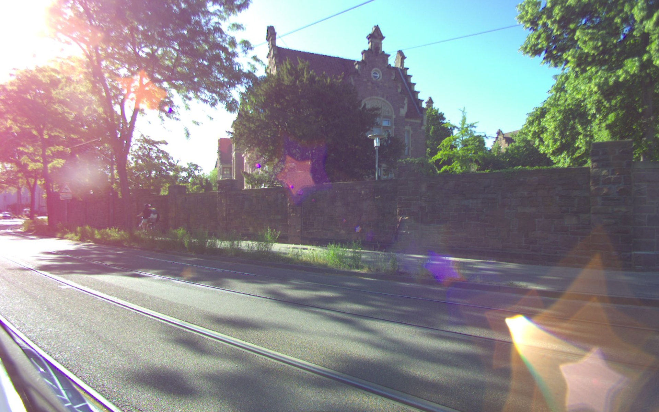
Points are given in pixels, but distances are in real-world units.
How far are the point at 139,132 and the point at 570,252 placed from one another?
16566 millimetres

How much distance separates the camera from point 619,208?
7.39 metres

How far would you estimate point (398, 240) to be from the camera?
35.1 ft

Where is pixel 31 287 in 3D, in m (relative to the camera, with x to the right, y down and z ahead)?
(-5.89, 1.62, 6.89)

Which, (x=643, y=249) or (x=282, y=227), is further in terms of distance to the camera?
(x=282, y=227)

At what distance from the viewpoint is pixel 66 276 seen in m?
8.19

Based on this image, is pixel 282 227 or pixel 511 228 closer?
pixel 511 228

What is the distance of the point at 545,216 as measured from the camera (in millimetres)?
8326

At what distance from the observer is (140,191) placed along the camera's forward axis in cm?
2234

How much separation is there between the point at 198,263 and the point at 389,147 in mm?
12761

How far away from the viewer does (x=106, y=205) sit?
25.2 m

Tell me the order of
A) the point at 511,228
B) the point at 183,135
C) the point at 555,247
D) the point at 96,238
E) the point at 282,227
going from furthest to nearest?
the point at 183,135
the point at 96,238
the point at 282,227
the point at 511,228
the point at 555,247

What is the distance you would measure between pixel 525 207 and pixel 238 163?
63431 mm

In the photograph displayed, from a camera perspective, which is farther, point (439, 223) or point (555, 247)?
point (439, 223)

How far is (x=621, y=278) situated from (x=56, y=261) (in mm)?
14960

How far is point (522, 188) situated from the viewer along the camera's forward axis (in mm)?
8595

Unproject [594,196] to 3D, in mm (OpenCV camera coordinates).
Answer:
(6112, -191, 7753)

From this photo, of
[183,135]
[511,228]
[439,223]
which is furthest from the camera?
[183,135]

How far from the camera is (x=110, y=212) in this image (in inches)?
946

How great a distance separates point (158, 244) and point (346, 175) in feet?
34.9

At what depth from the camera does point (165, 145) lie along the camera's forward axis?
146 feet

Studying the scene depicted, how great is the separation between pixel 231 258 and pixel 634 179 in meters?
10.1

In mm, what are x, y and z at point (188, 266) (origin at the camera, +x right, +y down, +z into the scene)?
(-3939, 1733, 9962)
